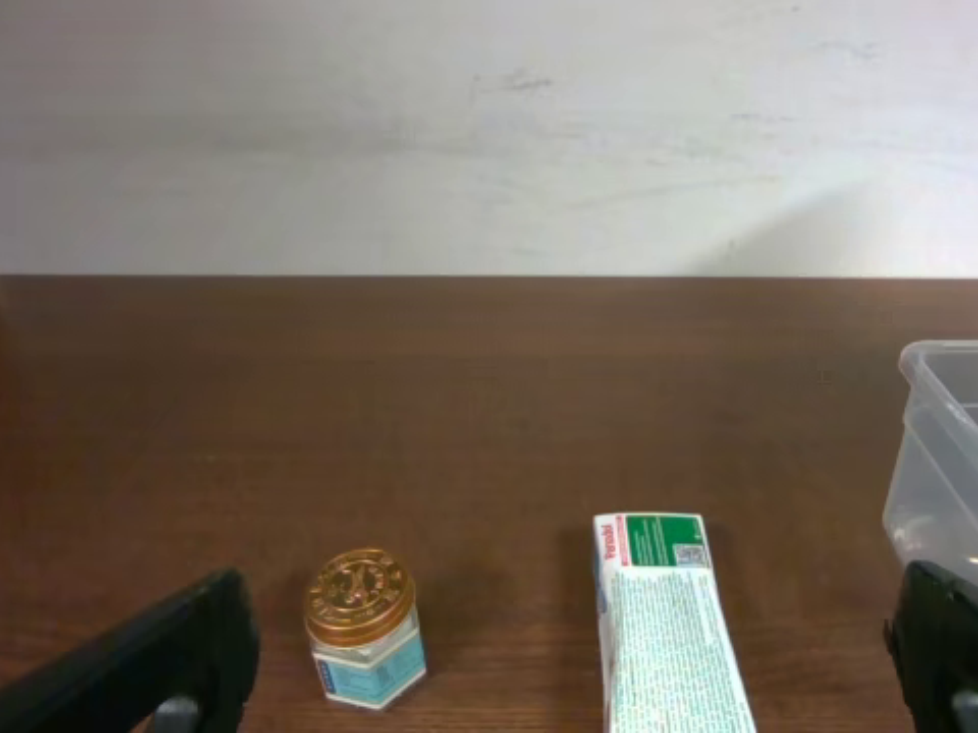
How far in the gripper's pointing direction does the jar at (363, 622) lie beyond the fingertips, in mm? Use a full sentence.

Ignoring sideways offset, the jar at (363, 622) is ahead of the fingertips along the gripper's axis by 102 millimeters.

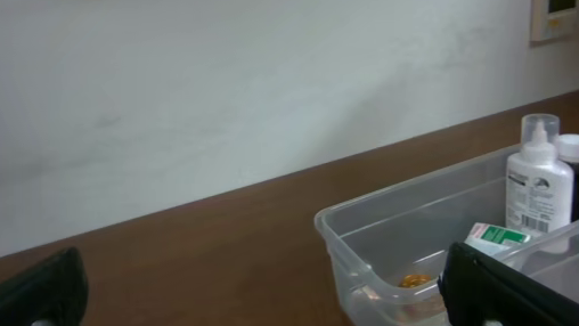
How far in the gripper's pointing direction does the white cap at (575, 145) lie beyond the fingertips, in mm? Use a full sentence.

Ignoring sideways offset, the white cap at (575, 145) is ahead of the fingertips along the gripper's axis by 257 millimeters.

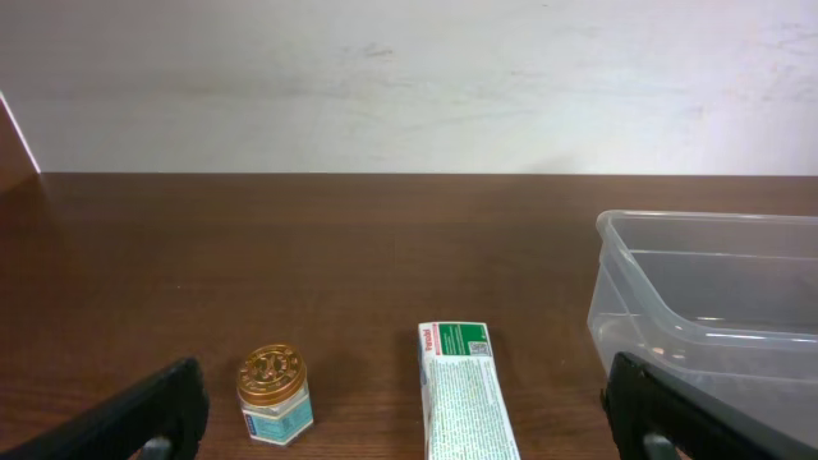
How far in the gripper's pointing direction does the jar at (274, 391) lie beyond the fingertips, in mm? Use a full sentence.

Ignoring sideways offset, the jar at (274, 391) is ahead of the fingertips along the gripper's axis by 102 millimeters.

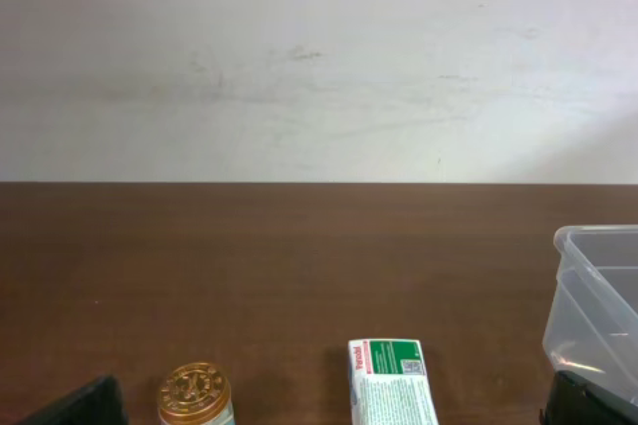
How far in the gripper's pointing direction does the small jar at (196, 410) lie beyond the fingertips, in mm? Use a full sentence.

Ignoring sideways offset, the small jar at (196, 410) is ahead of the fingertips along the gripper's axis by 100 millimeters.

